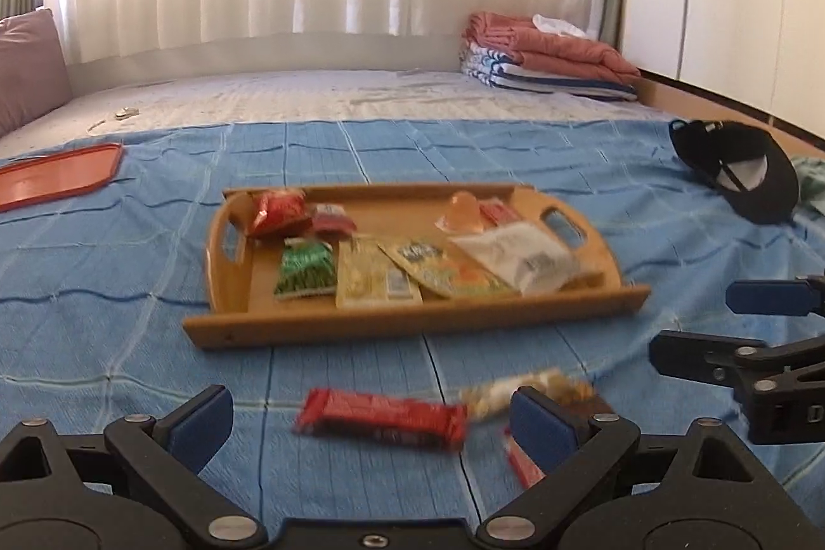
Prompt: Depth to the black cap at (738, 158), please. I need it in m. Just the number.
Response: 0.711

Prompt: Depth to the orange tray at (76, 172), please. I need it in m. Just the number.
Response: 0.657

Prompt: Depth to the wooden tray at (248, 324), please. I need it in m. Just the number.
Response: 0.316

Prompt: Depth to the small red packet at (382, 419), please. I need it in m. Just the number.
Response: 0.257

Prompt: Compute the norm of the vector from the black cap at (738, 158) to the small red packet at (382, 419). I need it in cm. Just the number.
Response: 89.7

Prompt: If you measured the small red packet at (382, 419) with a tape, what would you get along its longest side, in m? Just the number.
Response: 0.096

